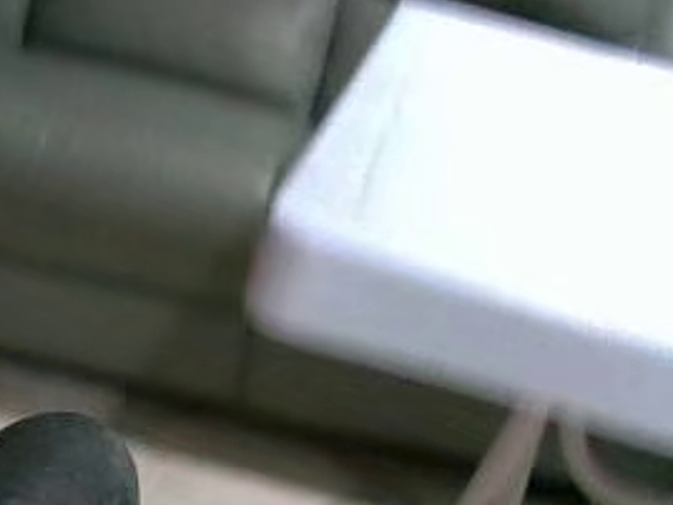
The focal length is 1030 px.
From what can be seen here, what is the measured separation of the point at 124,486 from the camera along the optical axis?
9.6 centimetres

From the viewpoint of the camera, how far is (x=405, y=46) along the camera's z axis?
0.812 metres

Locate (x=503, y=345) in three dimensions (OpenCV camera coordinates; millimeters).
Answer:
(64, 36, 387)

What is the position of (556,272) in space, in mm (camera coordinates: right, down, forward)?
(92, 9, 424)

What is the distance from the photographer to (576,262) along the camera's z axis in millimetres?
445

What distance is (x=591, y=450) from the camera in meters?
0.877

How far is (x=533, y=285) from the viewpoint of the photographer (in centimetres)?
40.4

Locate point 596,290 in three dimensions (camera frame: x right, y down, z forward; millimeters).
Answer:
(107, 16, 416)

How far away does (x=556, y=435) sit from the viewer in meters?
1.393

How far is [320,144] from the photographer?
529mm

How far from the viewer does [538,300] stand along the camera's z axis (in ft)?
1.279

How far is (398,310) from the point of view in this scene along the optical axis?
1.284 feet
